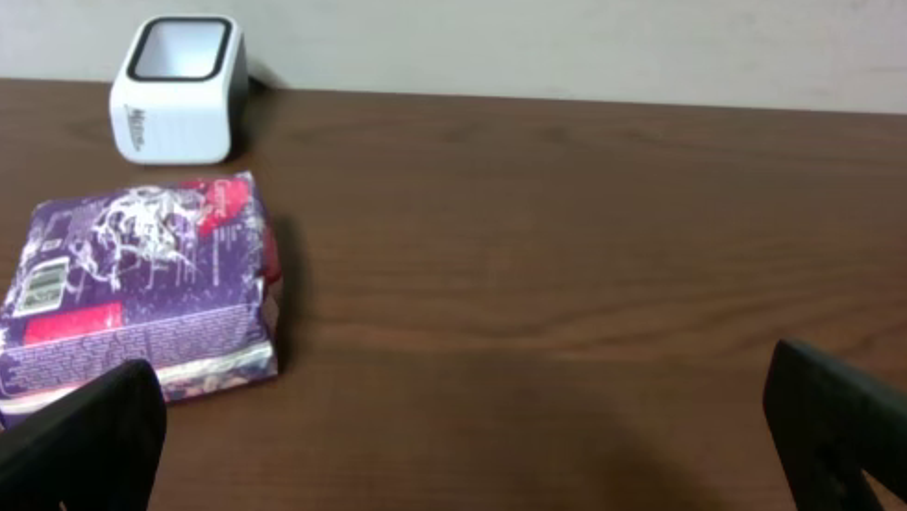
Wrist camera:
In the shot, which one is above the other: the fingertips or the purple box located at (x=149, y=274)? The purple box located at (x=149, y=274).
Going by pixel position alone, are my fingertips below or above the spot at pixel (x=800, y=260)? Below.
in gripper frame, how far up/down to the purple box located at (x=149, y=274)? 8.0 centimeters down.
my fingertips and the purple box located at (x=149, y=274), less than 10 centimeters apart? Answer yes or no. No.
